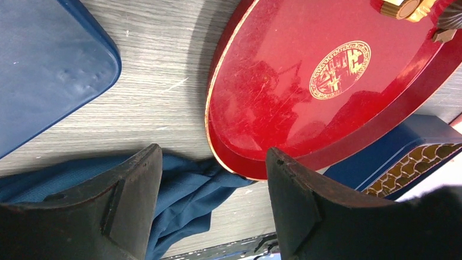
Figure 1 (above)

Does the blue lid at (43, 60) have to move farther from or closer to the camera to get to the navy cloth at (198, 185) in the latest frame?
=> Farther
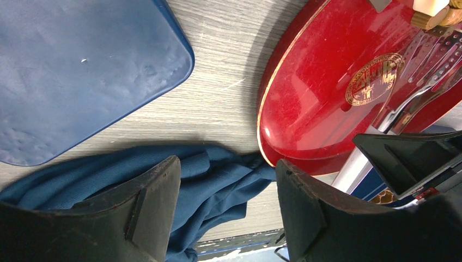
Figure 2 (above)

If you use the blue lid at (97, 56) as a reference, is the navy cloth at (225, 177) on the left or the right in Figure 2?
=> Right
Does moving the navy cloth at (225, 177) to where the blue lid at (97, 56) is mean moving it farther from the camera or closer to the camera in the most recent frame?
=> Closer
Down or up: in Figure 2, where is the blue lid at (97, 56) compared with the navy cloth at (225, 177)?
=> Up
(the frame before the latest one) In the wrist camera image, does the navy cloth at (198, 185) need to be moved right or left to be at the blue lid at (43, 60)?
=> Left
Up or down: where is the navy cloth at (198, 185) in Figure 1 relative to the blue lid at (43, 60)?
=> Down
